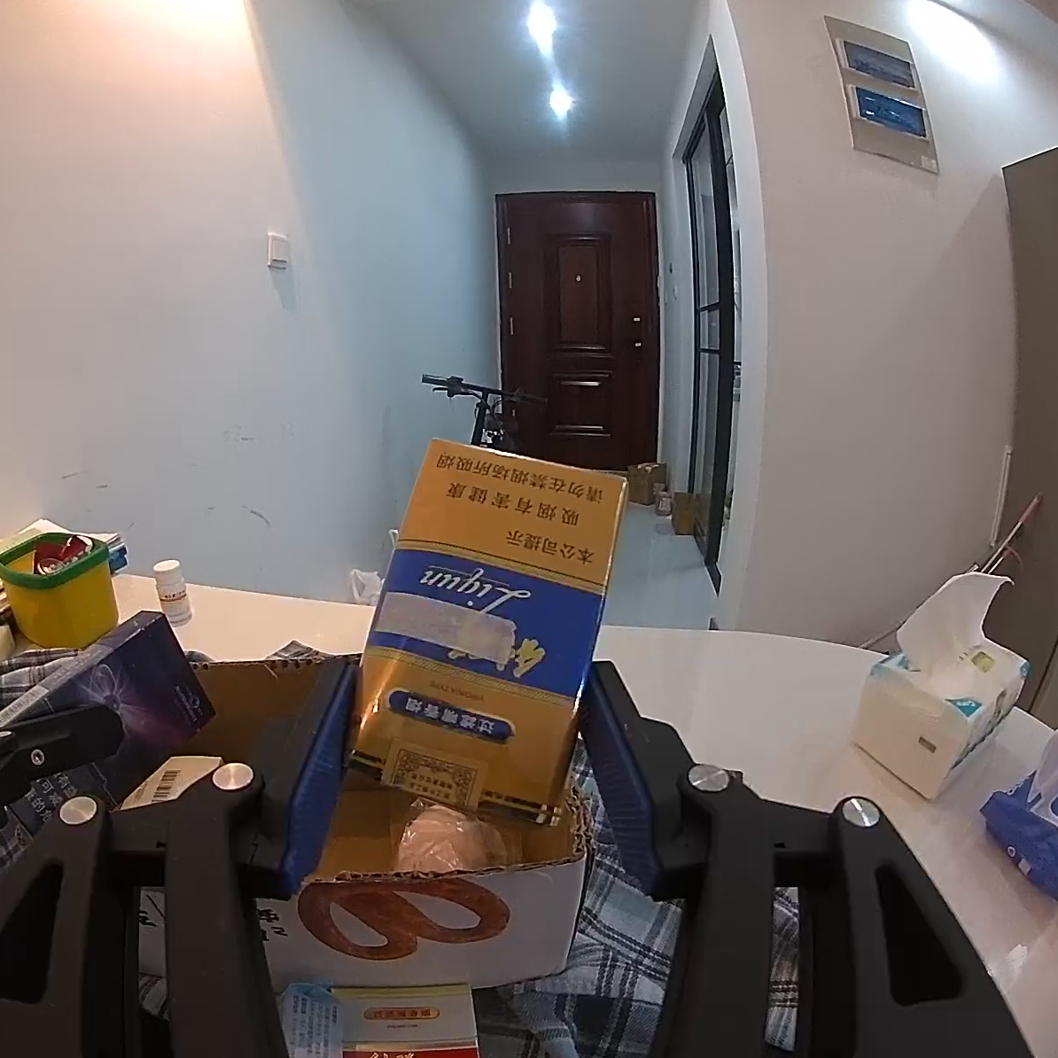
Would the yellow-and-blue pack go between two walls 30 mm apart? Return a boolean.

false

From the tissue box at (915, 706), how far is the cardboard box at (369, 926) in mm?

329 mm

